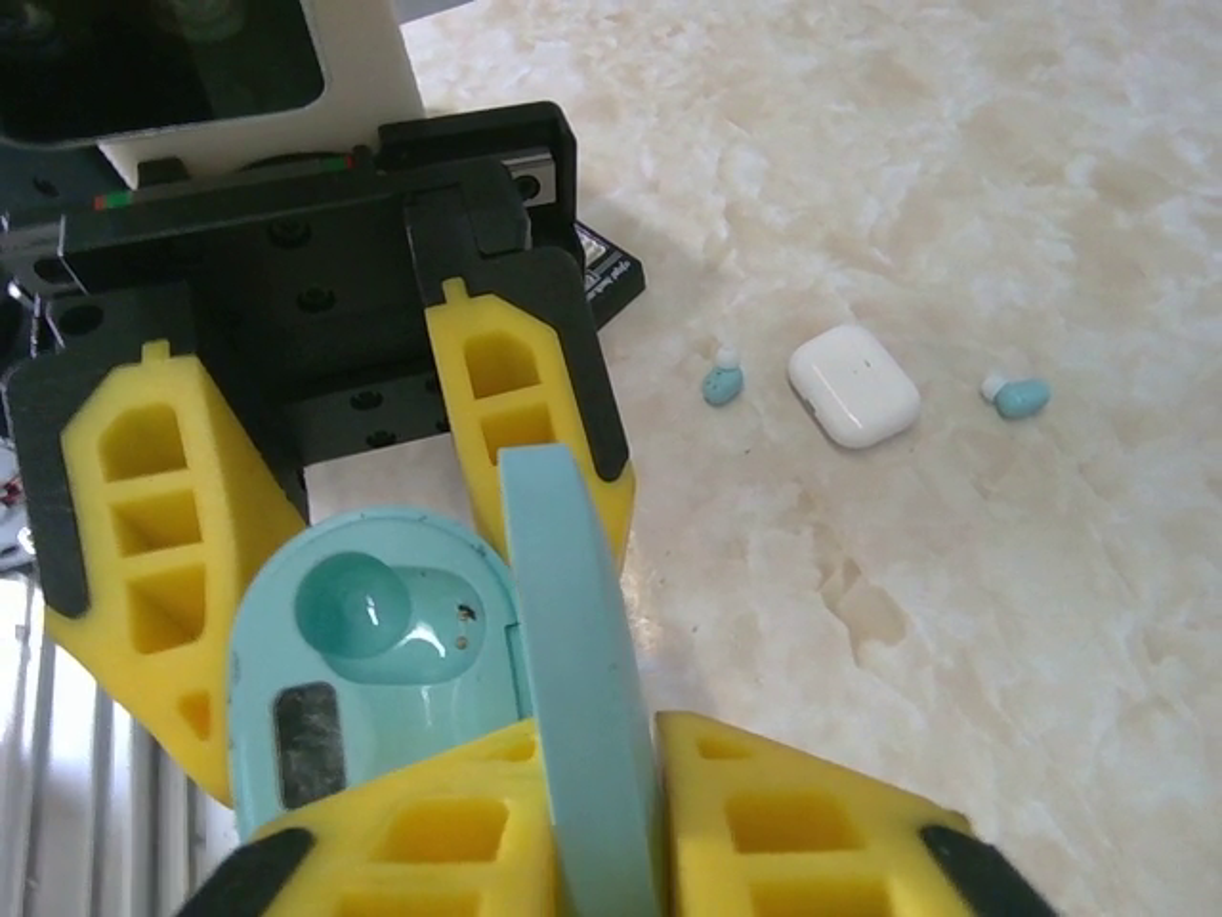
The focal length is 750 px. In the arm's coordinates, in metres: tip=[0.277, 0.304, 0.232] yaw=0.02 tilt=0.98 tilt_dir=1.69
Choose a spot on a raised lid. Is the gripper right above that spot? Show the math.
Raised lid: pixel (575, 652)
Spot straight below the gripper: (616, 750)
Gap right in the image: about 0.001 m
Gap up in the image: about 0.003 m
Image right, in the arm's axes = (cos(yaw), sin(yaw)) = (cos(0.02), sin(0.02)) = (1.000, 0.020)
Image up, in the arm's axes = (-sin(yaw), cos(yaw)) = (-0.020, 1.000)
Move = gap right * image right + gap up * image up = 0.001 * (1.000, 0.020) + 0.003 * (-0.020, 1.000) = (0.001, 0.003) m
Goal = tip + move = (0.277, 0.304) + (0.001, 0.003) = (0.278, 0.307) m
Distance to move = sqrt(0.001^2 + 0.003^2) = 0.003 m
Lined up (within 0.02 m)? 0.003 < 0.02, so yes
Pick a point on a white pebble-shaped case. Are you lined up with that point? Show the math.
White pebble-shaped case: pixel (854, 383)
Spot straight below the gripper: (616, 750)
Gap right in the image: about 0.085 m
Gap up in the image: about 0.185 m
Image right, in the arm's axes = (cos(yaw), sin(yaw)) = (cos(0.02), sin(0.02)) = (1.000, 0.020)
Image up, in the arm's axes = (-sin(yaw), cos(yaw)) = (-0.020, 1.000)
Move = gap right * image right + gap up * image up = 0.085 * (1.000, 0.020) + 0.185 * (-0.020, 1.000) = (0.081, 0.187) m
Goal = tip + move = (0.277, 0.304) + (0.081, 0.187) = (0.358, 0.491) m
Distance to move = sqrt(0.081^2 + 0.187^2) = 0.204 m
Lined up (within 0.02 m)? 0.204 >= 0.02, so no
